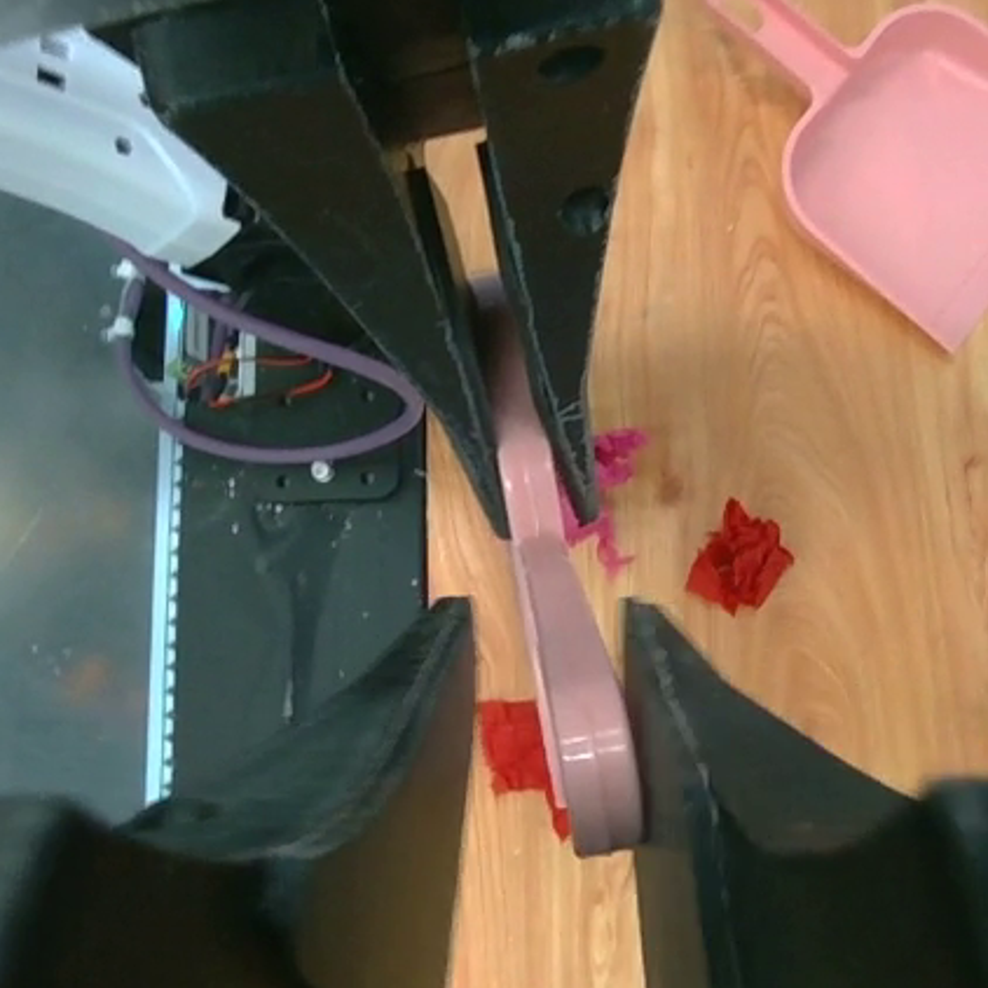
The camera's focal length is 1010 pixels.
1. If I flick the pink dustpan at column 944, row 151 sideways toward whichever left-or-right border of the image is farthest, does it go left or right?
left
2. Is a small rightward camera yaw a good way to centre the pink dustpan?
yes
